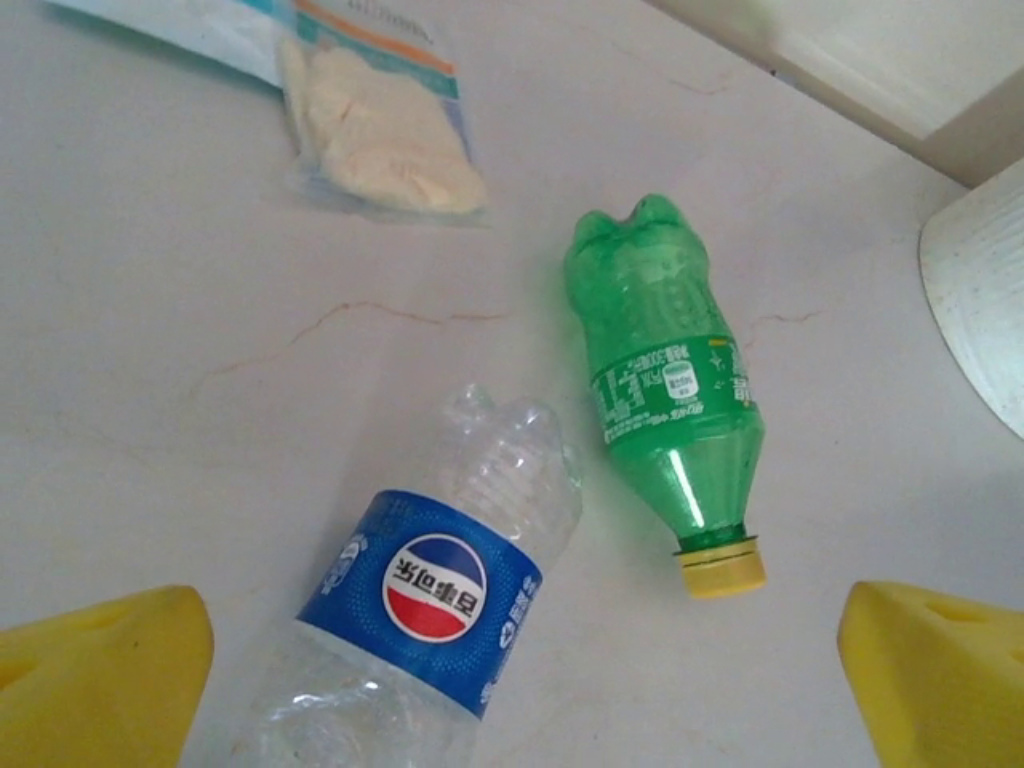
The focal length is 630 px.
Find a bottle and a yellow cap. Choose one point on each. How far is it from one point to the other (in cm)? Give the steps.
Bottle: at (680, 420), depth: about 22.8 cm
Yellow cap: at (730, 568), depth: about 22.9 cm
Offset across the image: about 5.7 cm
Depth offset = 22.9 - 22.8 = 0.1 cm
Straight-line distance = sqrt(offset across the image^2 + depth offset^2) = sqrt(5.7^2 + 0.1^2) = 5.7 cm
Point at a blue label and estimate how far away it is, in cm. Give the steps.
Position in the image: (428, 591)
Opposite edges: (346, 547), (513, 638)
Span in pixels = sqrt((513 - 346)^2 + (638 - 547)^2) = 190 px
Physical span: about 5.1 cm
Depth = focal length * physical span / span in pixels = 630 * 5.1 / 190 = 16.9 cm
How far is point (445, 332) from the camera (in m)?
0.255
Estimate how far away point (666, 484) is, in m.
0.234
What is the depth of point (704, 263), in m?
0.262
